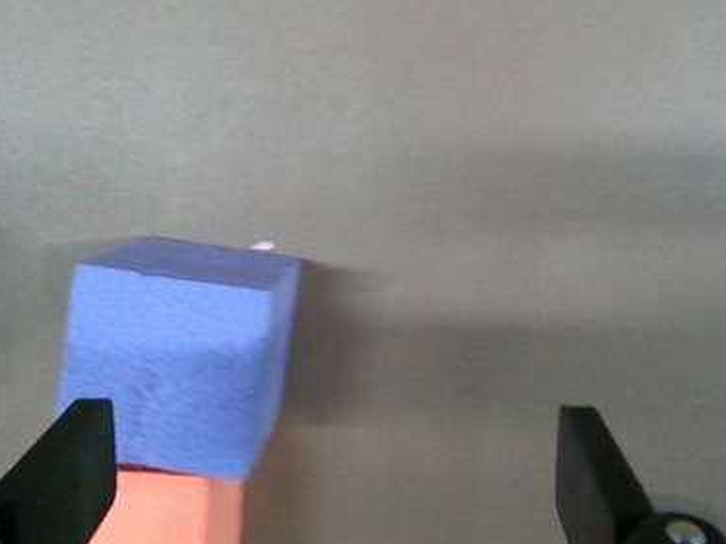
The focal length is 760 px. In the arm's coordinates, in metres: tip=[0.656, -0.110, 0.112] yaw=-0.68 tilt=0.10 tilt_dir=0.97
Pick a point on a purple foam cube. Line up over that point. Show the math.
Purple foam cube: at (181, 350)
Going straight down, the gripper lands at: (360, 329)
Offset right in the image ≈ -0.050 m
Offset up in the image ≈ 0.007 m (measured in the arm's xy plane; from this camera angle, the point appears below the landing spot)
Image right, in the arm's axes = (cos(yaw), sin(yaw)) = (cos(-0.68), sin(-0.68)) = (0.778, -0.629)
Image up, in the arm's axes = (-sin(yaw), cos(yaw)) = (0.629, 0.778)
Move = offset right * image right + offset up * image up = -0.050 * (0.778, -0.629) + 0.007 * (0.629, 0.778) = (-0.034, 0.037) m
New position = tip + move = (0.656, -0.110) + (-0.034, 0.037) = (0.622, -0.073) m
Length of the move = sqrt((-0.034)^2 + 0.037^2) = 0.050 m
Already lined up (within 0.02 m)? 0.050 >= 0.02, so no
